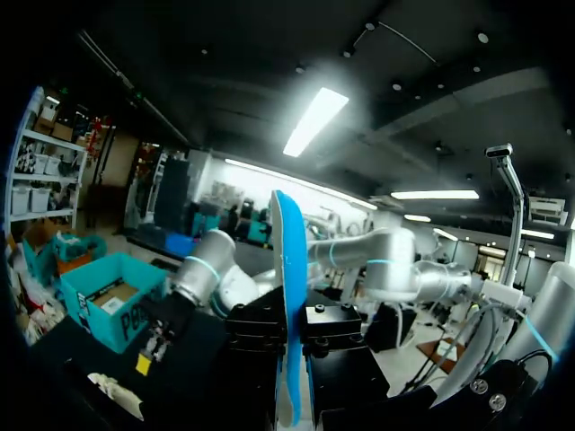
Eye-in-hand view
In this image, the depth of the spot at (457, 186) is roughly 9 ft.
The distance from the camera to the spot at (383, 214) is 22 ft.
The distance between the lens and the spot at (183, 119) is 12 ft.
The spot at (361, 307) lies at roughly 7 ft from the camera.
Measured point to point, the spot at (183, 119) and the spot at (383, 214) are 24 ft apart.
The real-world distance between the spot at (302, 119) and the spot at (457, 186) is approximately 11 ft.
